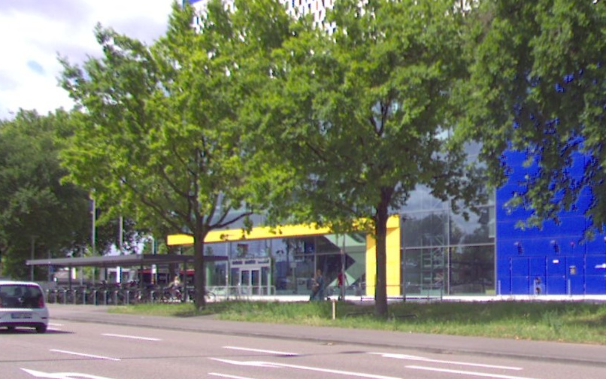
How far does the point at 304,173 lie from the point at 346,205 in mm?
2580

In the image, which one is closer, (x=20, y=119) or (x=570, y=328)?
(x=570, y=328)

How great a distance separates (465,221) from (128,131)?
14.6m

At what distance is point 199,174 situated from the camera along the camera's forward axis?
3668 centimetres

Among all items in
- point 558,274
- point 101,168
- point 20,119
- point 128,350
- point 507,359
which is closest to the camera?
point 507,359

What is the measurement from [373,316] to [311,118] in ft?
25.8

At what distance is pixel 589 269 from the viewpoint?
3711cm

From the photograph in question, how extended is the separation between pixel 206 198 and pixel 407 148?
1042 centimetres

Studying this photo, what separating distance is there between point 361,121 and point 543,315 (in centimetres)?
911

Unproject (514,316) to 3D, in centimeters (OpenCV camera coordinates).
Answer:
(705, 410, 2409)

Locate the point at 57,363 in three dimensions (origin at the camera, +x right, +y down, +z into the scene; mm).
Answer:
(-4343, 3074, 14235)

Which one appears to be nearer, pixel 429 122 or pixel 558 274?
pixel 429 122

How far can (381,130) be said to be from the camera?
27.7m

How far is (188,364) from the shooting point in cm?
1415

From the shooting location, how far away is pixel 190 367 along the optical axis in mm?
13641

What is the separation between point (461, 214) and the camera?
95.2 feet

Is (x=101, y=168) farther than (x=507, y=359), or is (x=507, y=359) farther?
(x=101, y=168)

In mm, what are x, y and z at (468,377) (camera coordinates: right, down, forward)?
(2735, 3036, 12058)

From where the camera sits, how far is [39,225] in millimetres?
50781

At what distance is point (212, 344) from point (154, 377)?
29.3 ft

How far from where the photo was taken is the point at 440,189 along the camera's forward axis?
27107 mm

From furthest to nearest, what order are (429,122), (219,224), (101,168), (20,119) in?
(20,119) > (219,224) > (101,168) > (429,122)

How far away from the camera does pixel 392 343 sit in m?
19.8
